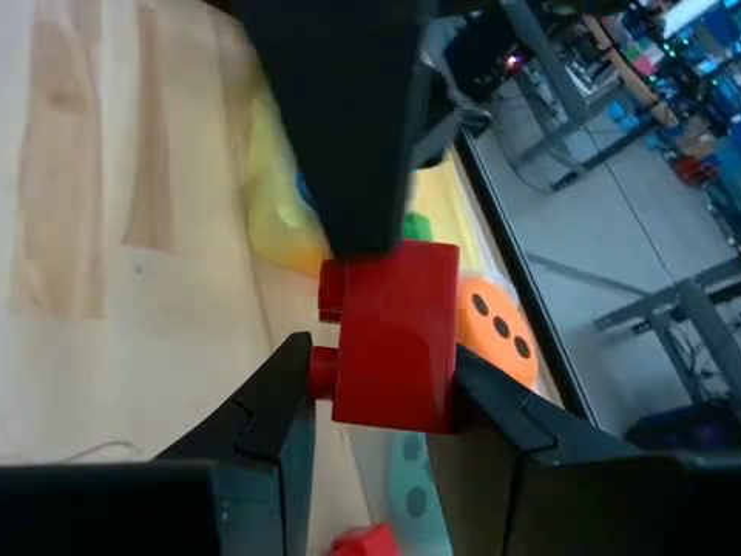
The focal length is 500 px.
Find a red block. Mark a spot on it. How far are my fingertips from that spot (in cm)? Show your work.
Where the fingertips would meet: at (378, 361), depth: about 10.9 cm
Red block: at (388, 328), depth: about 8.2 cm
Ahead = object depth - fingertip depth = 8.2 - 10.9 = -2.7 cm
Right of the fingertips: about -0.1 cm
Down from the fingertips: about -1.0 cm
Distance = sqrt(ahead^2 + right^2 + down^2) = sqrt((-2.7)^2 + (-0.1)^2 + (-1.0)^2) = 2.9 cm
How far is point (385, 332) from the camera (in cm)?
8.2
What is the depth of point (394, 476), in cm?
31.0
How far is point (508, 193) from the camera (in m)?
2.897
